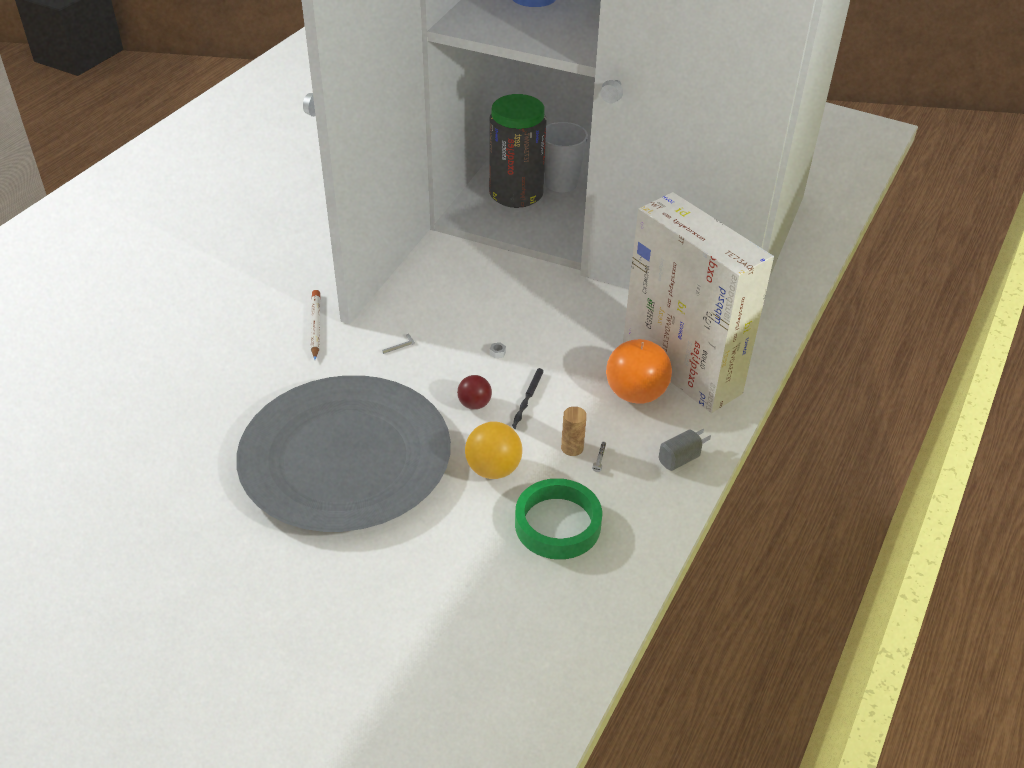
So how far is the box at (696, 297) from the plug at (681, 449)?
Straight line: 0.18 m.
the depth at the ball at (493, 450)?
1.23 m.
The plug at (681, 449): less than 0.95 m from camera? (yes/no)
no
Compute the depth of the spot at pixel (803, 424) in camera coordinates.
The spot at pixel (803, 424) sits about 2.66 m away.
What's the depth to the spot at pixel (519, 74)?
It's roughly 1.76 m from the lens.
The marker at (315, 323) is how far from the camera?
Around 1.45 m.
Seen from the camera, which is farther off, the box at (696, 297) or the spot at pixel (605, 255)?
The spot at pixel (605, 255) is the farther one.
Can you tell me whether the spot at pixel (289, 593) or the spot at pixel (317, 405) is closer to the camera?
The spot at pixel (289, 593) is closer to the camera.
